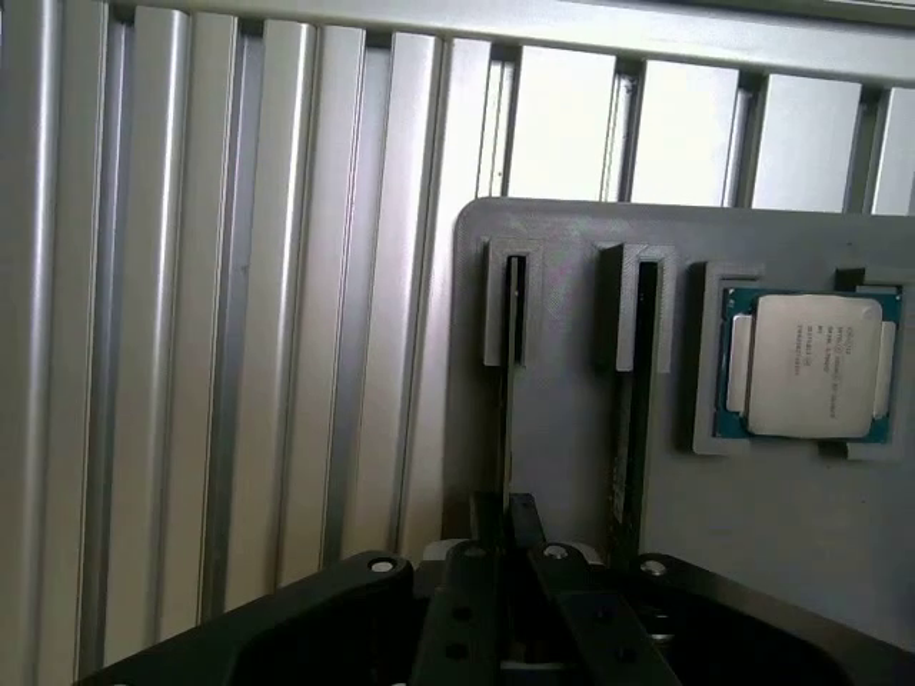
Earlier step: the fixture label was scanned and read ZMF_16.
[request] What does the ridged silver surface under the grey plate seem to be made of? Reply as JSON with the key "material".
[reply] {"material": "metal"}
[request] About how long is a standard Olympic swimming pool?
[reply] A standard Olympic swimming pool is 50 metres long.
[request] teleop here, will the CPU at (x=807, y=365) fit between the pads at 1.4 inches open?
[reply] No
[request] hey which is further back, the holder at (x=564, y=428) or the ram at (x=509, y=373)
[reply] The holder
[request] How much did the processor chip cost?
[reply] I can't tell the chip's price from the photo.
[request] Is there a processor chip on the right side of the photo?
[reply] Yes, there is.
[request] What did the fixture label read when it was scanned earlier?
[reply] The fixture label read ZMF_16.
